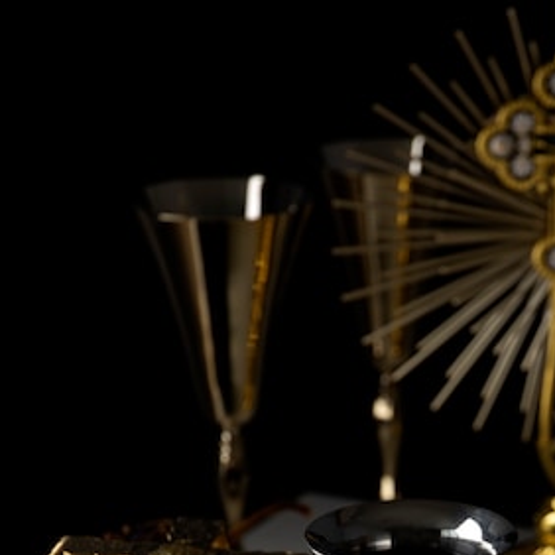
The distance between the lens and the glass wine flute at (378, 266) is 136 centimetres.
